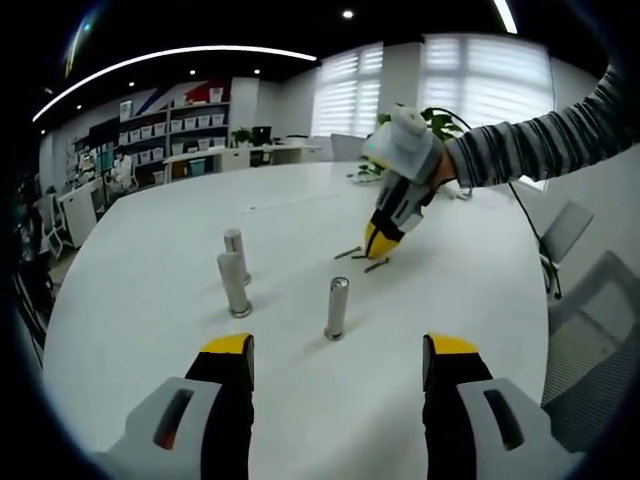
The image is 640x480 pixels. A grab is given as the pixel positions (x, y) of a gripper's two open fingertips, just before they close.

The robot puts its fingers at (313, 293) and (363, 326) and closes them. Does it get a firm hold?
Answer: Yes

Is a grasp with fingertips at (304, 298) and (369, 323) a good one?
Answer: Yes

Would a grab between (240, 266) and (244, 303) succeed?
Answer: Yes

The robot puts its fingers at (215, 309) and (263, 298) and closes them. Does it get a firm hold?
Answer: No

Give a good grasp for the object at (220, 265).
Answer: [[213, 289], [255, 280]]

